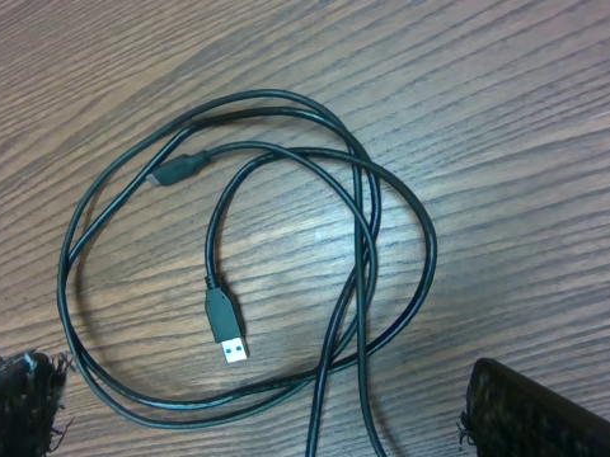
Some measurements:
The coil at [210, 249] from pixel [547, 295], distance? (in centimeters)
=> 16.5 cm
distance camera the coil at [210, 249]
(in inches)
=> 8.8 in
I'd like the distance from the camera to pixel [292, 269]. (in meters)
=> 0.219 m
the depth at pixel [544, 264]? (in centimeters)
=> 19.7 cm
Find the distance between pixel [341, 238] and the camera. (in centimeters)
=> 21.6 cm
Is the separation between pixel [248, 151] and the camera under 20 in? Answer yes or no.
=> yes
